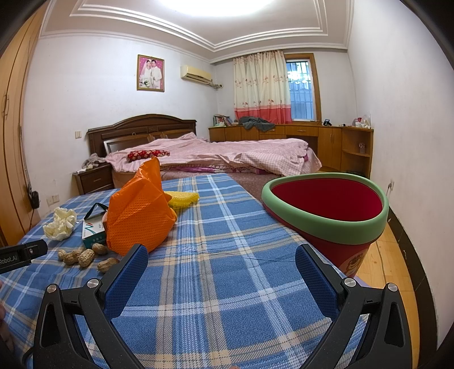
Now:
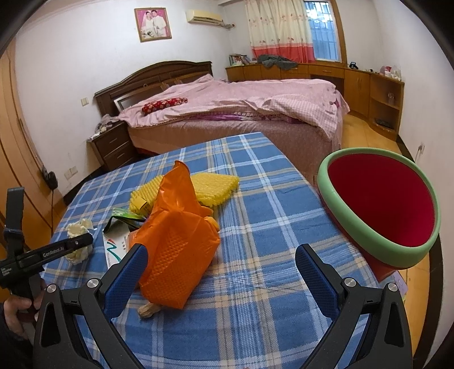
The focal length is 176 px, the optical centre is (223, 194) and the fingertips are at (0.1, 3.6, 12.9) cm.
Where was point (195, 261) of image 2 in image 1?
[152, 226]
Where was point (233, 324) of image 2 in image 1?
[176, 275]
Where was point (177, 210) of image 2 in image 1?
[147, 180]
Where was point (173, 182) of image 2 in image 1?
[148, 168]
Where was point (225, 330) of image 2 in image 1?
[168, 280]
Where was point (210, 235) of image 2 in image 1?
[168, 212]
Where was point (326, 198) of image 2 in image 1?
[267, 202]
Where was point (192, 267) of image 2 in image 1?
[149, 229]
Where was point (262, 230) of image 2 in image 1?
[210, 222]
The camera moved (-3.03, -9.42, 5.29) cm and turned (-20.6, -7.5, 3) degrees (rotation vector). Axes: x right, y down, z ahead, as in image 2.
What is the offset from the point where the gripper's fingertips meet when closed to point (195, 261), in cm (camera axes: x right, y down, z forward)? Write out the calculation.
Same point in image 1: (152, 226)
Lens distortion: small
With the camera's turn undone = (152, 226) rotated by (20.6, 7.5, -3) degrees = (178, 165)
Parallax in y = 165 − 261 = -96 px
Pixels from centre = 165 − 194 = -29 px
Depth = (focal length × move down − pixels from centre × move ahead) / parallax = (176 × (-9.42) − (-29) × 5.29) / (-96) = (-1657.92 − (-153.41)) / (-96) = -1504.51 / (-96) = 15.7 cm
Right of the camera ≈ -2.6 cm
Down from the camera ≈ 6.4 cm
From the fingertips = (right, down, depth) − fingertips = (-2.6, 6.4, 15.7) − (0.1, 3.6, 12.9) = (-2.7, 2.8, 2.8) cm
If I closed now, would that point be between the fingertips? no
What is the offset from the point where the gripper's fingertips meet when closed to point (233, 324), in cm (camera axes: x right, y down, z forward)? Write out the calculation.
Same point in image 1: (176, 275)
Lens distortion: too large to triangulate
Estimated depth ≈ 12.5 cm
Right of the camera ≈ 1.0 cm
Down from the camera ≈ 11.6 cm
From the fingertips = (right, down, depth) − fingertips = (1.0, 11.6, 12.5) − (0.1, 3.6, 12.9) = (0.9, 8.0, -0.4) cm
If I closed now, would that point be between the fingertips? no
